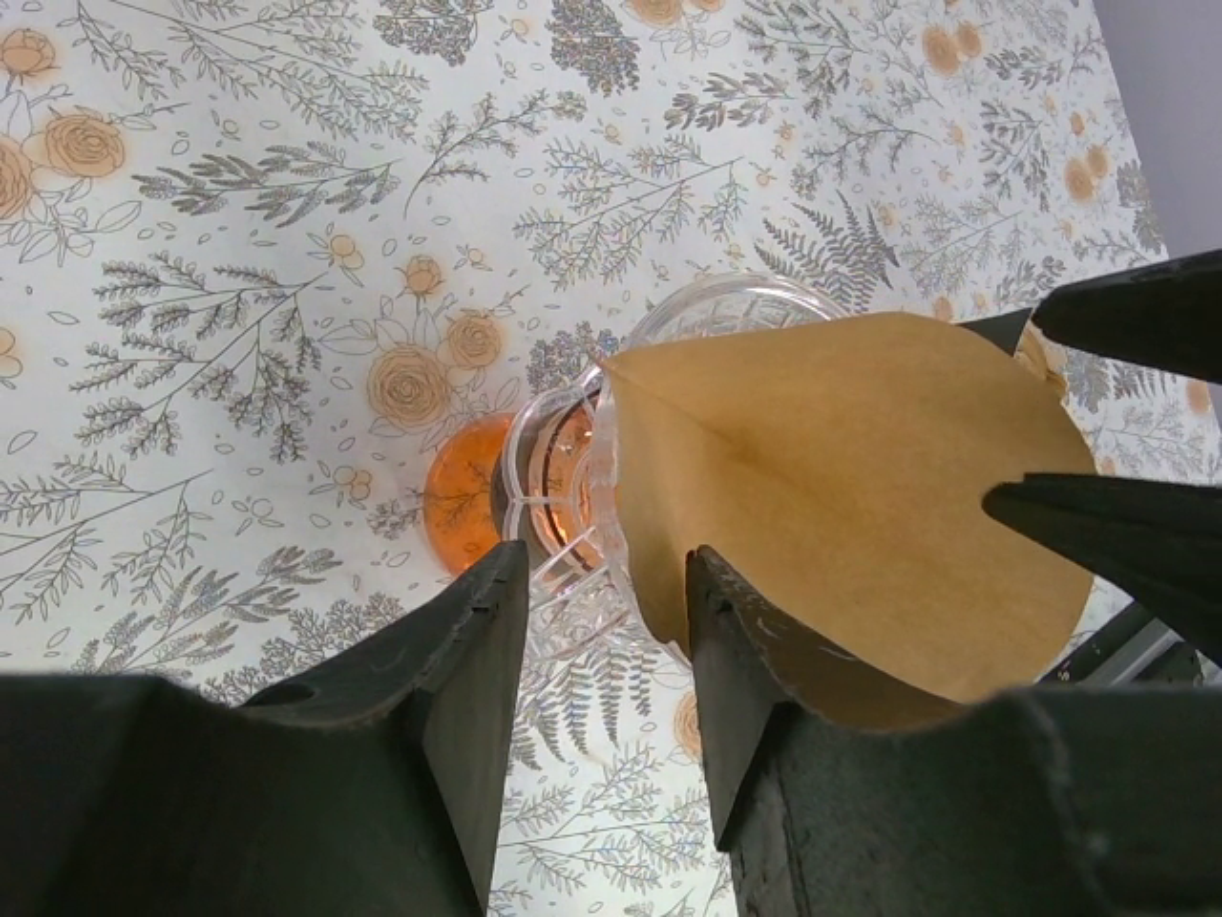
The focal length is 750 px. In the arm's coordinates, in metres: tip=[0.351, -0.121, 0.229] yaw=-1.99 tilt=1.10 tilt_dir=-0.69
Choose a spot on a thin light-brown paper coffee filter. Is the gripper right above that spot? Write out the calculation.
Thin light-brown paper coffee filter: pixel (829, 453)
Where the gripper would land: (389, 574)
Gap right in the picture: about 0.047 m
Gap up in the picture: about 0.024 m
Picture right, in the arm's axes = (cos(yaw), sin(yaw)) = (cos(-1.99), sin(-1.99)) = (-0.407, -0.913)
Picture up, in the arm's axes = (-sin(yaw), cos(yaw)) = (0.913, -0.407)
Move = gap right * picture right + gap up * picture up = 0.047 * (-0.407, -0.913) + 0.024 * (0.913, -0.407) = (0.003, -0.053) m
New position = tip + move = (0.351, -0.121) + (0.003, -0.053) = (0.354, -0.174) m
Distance to move = sqrt(0.003^2 + (-0.053)^2) = 0.053 m
Lined up (within 0.02 m)? 0.053 >= 0.02, so no
